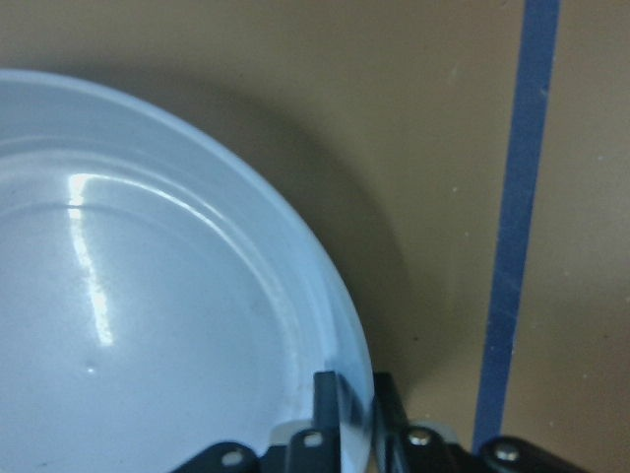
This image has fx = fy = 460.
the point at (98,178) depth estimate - 148 millimetres
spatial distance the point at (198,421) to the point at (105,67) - 127 millimetres
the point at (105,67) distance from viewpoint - 138 millimetres
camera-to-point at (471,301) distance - 154 millimetres
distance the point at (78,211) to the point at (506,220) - 139 millimetres
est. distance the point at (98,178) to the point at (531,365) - 159 millimetres
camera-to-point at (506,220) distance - 145 millimetres
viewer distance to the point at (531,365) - 159 millimetres
